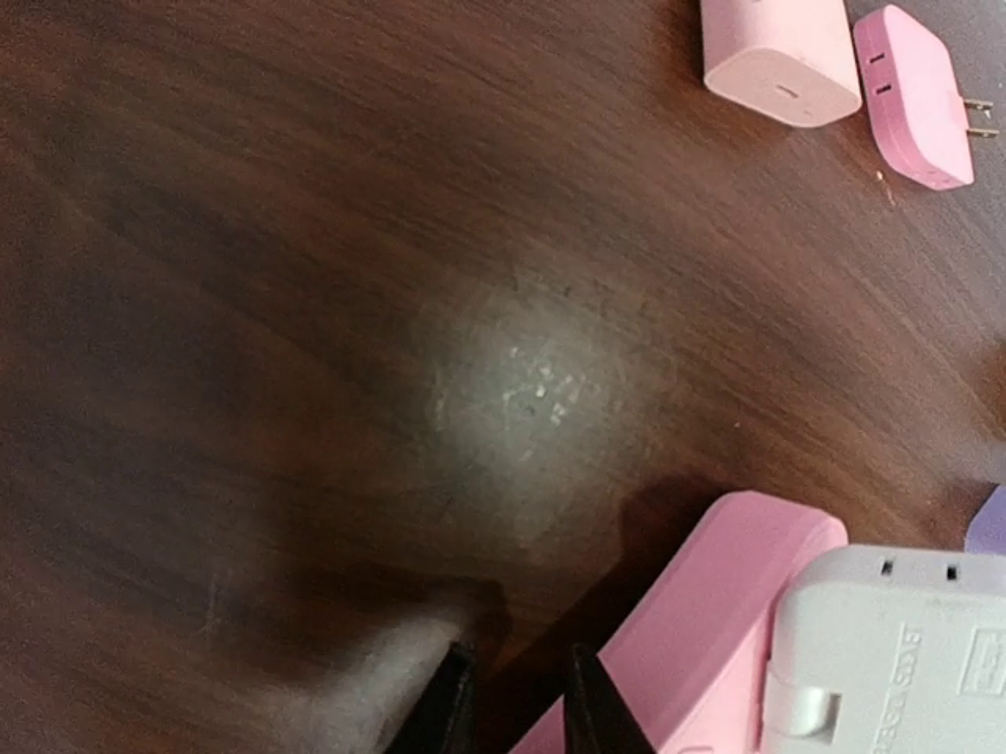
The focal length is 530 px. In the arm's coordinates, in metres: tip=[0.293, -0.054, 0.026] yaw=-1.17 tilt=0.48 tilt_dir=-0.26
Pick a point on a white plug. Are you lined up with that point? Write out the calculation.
White plug: pixel (888, 640)
Going straight down, the gripper lands at: (494, 620)
Error right in the picture ≈ 0.056 m
Error up in the picture ≈ 0.010 m, ignoring height (the point only appears below the landing spot because of the viewpoint)
Picture right, in the arm's axes = (cos(yaw), sin(yaw)) = (cos(-1.17), sin(-1.17)) = (0.390, -0.921)
Picture up, in the arm's axes = (-sin(yaw), cos(yaw)) = (0.921, 0.390)
Move = error right × picture right + error up × picture up = 0.056 × (0.390, -0.921) + 0.010 × (0.921, 0.390) = (0.031, -0.048) m
Target = tip + move = (0.293, -0.054) + (0.031, -0.048) = (0.324, -0.102) m
Length of the move = √(0.031² + (-0.048)²) = 0.057 m
Lined up (within 0.02 m)? 0.057 ≥ 0.02, so no
